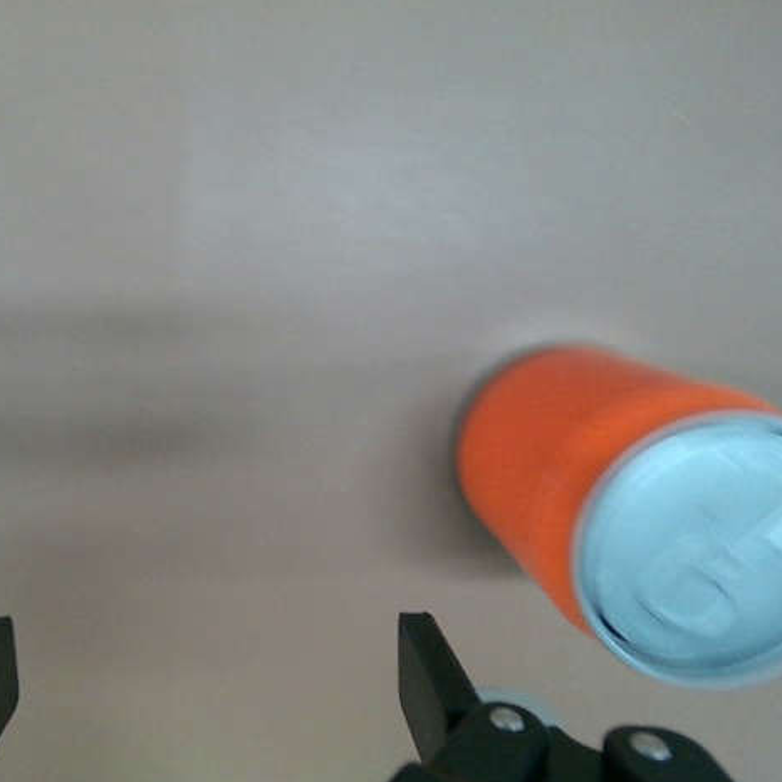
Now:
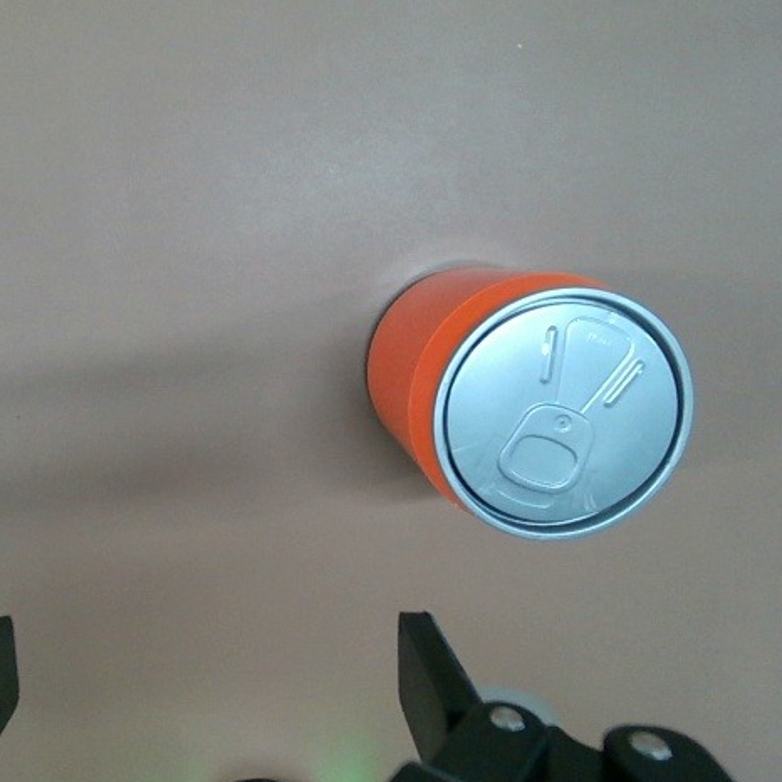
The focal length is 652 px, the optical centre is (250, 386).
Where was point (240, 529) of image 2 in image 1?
[289, 588]
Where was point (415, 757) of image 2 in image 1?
on the gripper
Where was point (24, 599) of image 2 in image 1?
[41, 634]
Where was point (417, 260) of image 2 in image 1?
[526, 328]
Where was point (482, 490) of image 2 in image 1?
[614, 619]
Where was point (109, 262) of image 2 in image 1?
[191, 285]
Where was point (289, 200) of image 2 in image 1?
[399, 245]
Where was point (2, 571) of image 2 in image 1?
[21, 601]
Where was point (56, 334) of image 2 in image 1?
[119, 356]
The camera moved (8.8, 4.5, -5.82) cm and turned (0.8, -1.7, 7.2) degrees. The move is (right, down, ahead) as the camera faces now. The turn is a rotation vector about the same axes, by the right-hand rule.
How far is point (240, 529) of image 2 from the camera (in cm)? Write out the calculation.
In image 1: (289, 588)
Lens distortion: small
With the camera's turn undone = (289, 588) rotated by (-0.8, 1.7, -7.2) degrees = (334, 591)
Parallax in x = 334 − 240 = 94 px
Pixels from centre = 334 − 250 = 84 px
Depth = (focal length × move right − pixels from centre × move ahead) ÷ parallax = (652 × 8.8 − 84 × (-5.82)) ÷ 94 = (5737.6 − (-488.88)) ÷ 94 = 6226.48 ÷ 94 = 66.2 cm
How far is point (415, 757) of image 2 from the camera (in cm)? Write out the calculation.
In image 1: it moves with the camera, so can't triangulate
Depth ≈ 71.0 cm
